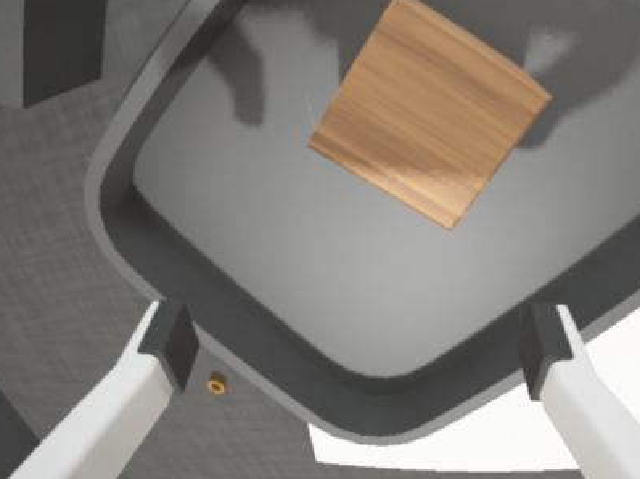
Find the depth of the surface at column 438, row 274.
19.9 cm.
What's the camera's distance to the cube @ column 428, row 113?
12.1 cm.
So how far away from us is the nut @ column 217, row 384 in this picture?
27.1 cm.
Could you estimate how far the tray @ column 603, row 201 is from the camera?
16.7 cm.
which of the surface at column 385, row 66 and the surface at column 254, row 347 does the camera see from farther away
The surface at column 254, row 347.
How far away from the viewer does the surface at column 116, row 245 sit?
19.9 cm.
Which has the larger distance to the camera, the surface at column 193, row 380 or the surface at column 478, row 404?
The surface at column 193, row 380.
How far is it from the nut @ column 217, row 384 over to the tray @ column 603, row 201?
22.3 cm.
